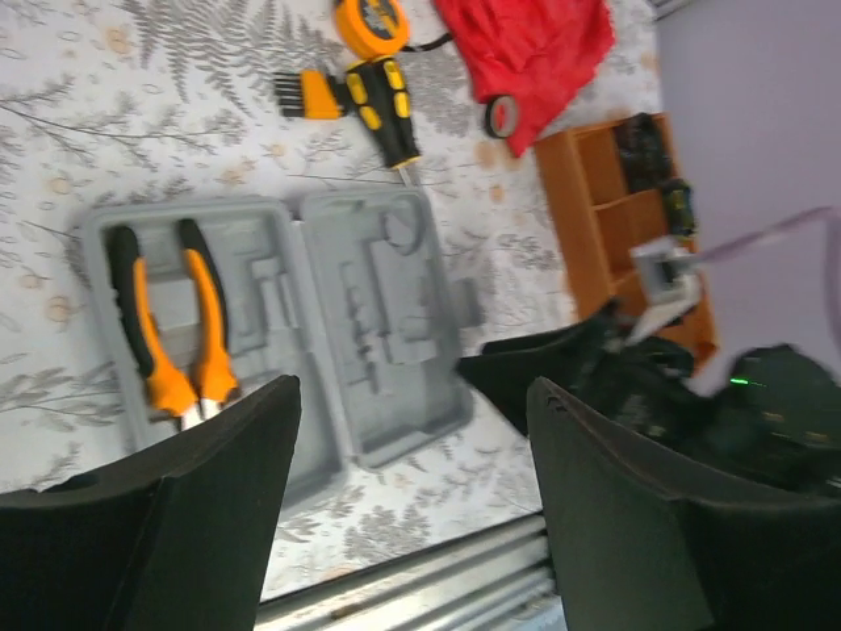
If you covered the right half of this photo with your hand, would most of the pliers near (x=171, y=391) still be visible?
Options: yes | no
yes
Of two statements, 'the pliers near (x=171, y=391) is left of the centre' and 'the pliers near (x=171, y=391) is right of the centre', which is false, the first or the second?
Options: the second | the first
the second
